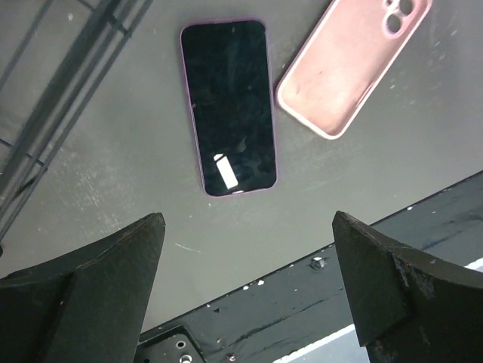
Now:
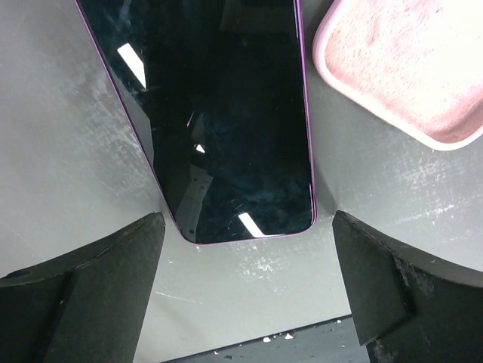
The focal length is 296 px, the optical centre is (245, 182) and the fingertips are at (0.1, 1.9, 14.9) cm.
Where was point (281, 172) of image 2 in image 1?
[262, 149]
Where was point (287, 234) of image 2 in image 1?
[261, 189]
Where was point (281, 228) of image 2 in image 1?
[260, 182]
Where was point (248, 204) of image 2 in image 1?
[244, 168]
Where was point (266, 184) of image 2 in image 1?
[253, 156]
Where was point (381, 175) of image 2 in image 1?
[307, 157]
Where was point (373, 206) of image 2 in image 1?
[305, 176]
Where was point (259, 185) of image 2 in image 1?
[250, 157]
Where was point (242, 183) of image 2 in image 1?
[242, 154]
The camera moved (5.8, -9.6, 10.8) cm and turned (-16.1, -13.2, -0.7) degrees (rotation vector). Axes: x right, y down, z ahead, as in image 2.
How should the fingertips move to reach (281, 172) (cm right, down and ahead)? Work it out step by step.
In image 1: (262, 149)
Lens distortion: small
With the camera's turn undone = (262, 149) rotated by (16.1, 13.2, 0.7) degrees = (338, 56)
Disparity in y = 56 - 172 = -116 px
Pixels from centre = 56 - 182 = -126 px
Depth = (focal length * move down - pixels from centre * move ahead) / disparity = (296 * (-9.6) - (-126) * 10.8) / (-116) = (-2841.6 - (-1360.8)) / (-116) = -1480.8 / (-116) = 12.8 cm
Right of the camera = (x - centre x) * depth / focal length = (281 - 245) * 12.8 / 296 = 1.6 cm
Down from the camera = (y - centre y) * depth / focal length = (172 - 182) * 12.8 / 296 = -0.4 cm
From the fingertips = (right, down, depth) - fingertips = (1.6, -0.4, 12.8) - (0.1, 1.9, 14.9) = (1.5, -2.3, -2.1) cm
If I closed now, would that point be between the fingertips? no
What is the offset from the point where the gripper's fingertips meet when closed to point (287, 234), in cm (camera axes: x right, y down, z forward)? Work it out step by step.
In image 1: (261, 189)
Lens distortion: small
With the camera's turn undone = (261, 189) rotated by (16.1, 13.2, 0.7) degrees = (334, 103)
Disparity in y = 103 - 234 = -131 px
Pixels from centre = 103 - 182 = -79 px
Depth = (focal length * move down - pixels from centre * move ahead) / disparity = (296 * (-9.6) - (-79) * 10.8) / (-131) = (-2841.6 - (-853.2)) / (-131) = -1988.4 / (-131) = 15.2 cm
Right of the camera = (x - centre x) * depth / focal length = (287 - 245) * 15.2 / 296 = 2.2 cm
Down from the camera = (y - centre y) * depth / focal length = (234 - 182) * 15.2 / 296 = 2.7 cm
From the fingertips = (right, down, depth) - fingertips = (2.2, 2.7, 15.2) - (0.1, 1.9, 14.9) = (2.1, 0.8, 0.3) cm
If I closed now, would that point be between the fingertips? maybe
